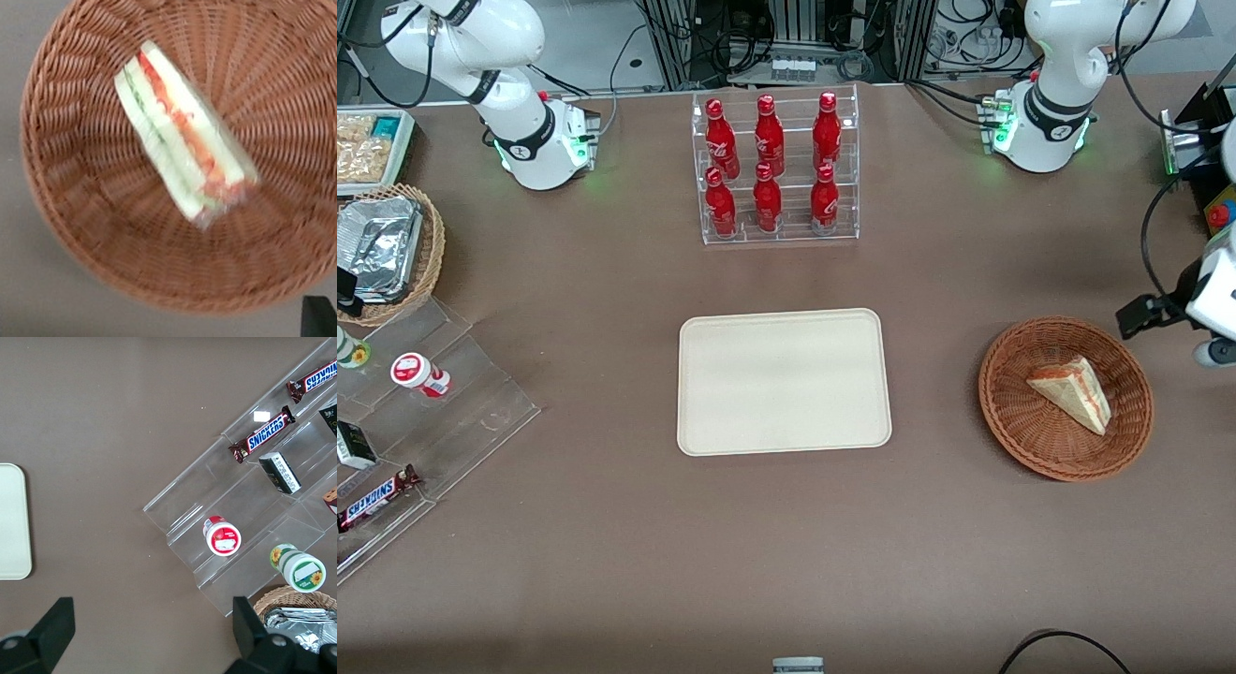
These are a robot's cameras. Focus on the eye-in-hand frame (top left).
Is the spot at pixel <85, 321> at a shallower depth than the sandwich at <182, 146>?

no

Work out how far the basket at <321, 107> is from the sandwich at <182, 146>. (Unit: millimetres) Digits only.

144

From the viewpoint of this shot, is the basket at <321, 107> under 240 mm away?

no

is the spot at pixel <138, 261> closer than 900 mm to the camera

yes

